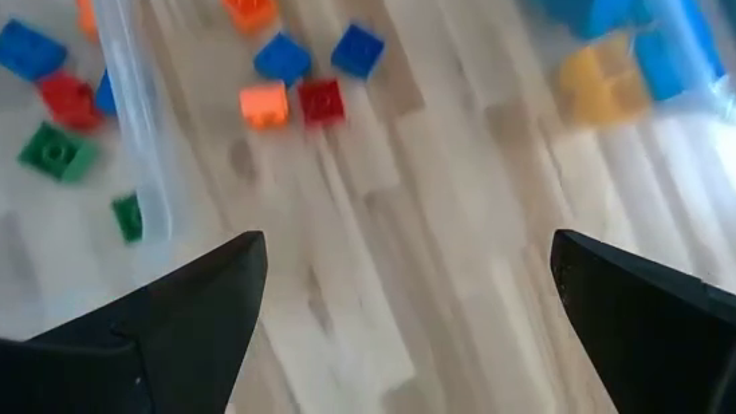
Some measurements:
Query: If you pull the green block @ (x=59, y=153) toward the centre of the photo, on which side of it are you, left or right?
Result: Right
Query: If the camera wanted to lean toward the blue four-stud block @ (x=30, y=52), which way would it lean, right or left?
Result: Left
